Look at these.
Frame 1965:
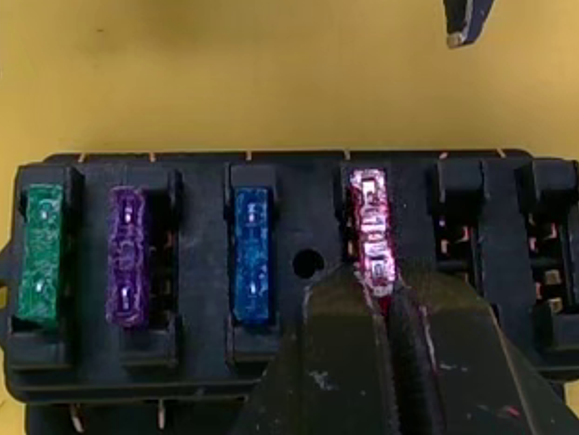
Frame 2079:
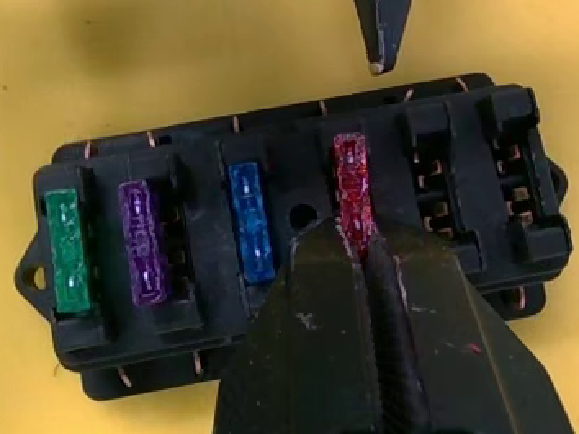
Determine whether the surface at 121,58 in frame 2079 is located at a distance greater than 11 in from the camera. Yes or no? No.
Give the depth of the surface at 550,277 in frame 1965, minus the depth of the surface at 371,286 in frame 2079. 1.5 in.
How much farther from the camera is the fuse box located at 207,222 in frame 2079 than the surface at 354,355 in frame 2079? About 2.1 in.
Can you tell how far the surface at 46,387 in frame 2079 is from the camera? About 5.2 in.
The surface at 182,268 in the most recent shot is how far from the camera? About 4.6 in.
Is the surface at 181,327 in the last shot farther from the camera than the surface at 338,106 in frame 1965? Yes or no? No.
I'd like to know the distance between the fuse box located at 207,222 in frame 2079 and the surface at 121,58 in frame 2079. About 1.9 in.
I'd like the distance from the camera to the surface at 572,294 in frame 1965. About 4.6 in.
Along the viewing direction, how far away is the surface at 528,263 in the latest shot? About 4.5 in.
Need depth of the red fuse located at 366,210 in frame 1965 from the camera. About 4.3 in.
